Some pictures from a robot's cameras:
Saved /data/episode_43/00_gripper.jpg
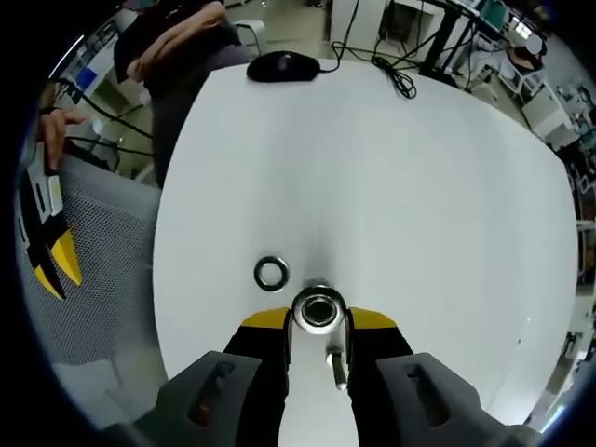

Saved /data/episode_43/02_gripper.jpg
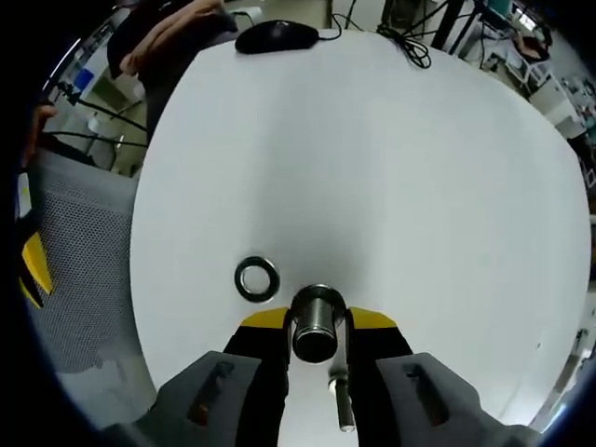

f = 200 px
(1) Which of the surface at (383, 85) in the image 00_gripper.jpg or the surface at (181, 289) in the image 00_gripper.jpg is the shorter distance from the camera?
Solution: Going with the surface at (181, 289) in the image 00_gripper.jpg.
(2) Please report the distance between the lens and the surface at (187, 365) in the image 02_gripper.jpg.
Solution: It's 5.1 inches away.
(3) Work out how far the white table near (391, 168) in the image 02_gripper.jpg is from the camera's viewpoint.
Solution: It's roughly 5.8 inches from the lens.
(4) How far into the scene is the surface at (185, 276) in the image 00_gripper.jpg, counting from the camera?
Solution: Estimated at 7.4 inches.
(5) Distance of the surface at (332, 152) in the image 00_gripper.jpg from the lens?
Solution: 8.4 inches.
